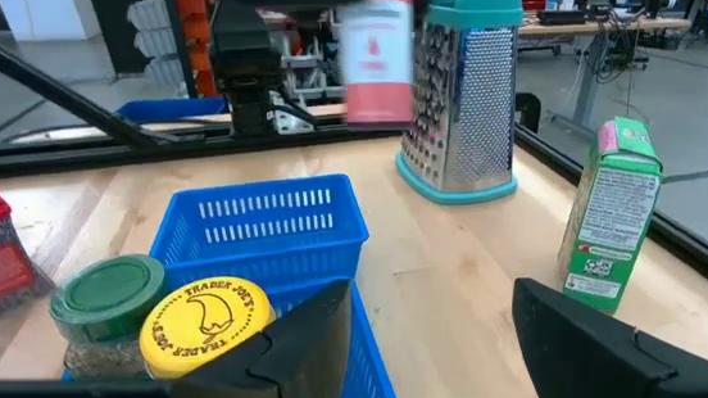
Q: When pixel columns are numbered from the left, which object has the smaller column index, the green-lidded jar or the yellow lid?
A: the green-lidded jar
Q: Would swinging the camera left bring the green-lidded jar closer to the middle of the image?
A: yes
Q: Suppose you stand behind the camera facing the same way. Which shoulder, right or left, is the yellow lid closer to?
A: left
